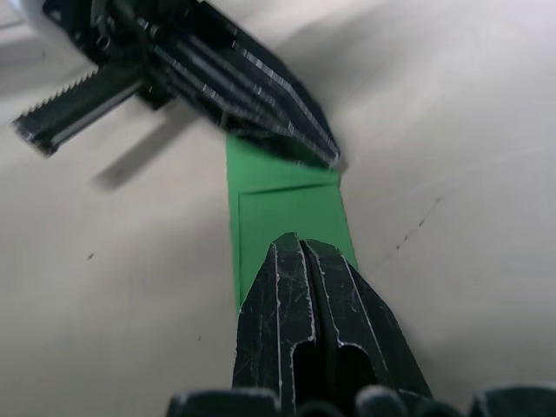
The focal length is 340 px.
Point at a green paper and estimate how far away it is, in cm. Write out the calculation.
Location: (279, 197)
Edge pixels: (230, 223), (344, 215)
Size in the image = √((344 − 230)² + (223 − 215)²) = 114 px
Real size ≈ 3.9 cm
Distance = focal length × real size ÷ size in the image = 340 × 3.9 ÷ 114 = 11.6 cm
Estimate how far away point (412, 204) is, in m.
0.111
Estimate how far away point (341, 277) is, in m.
0.073
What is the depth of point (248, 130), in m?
0.123
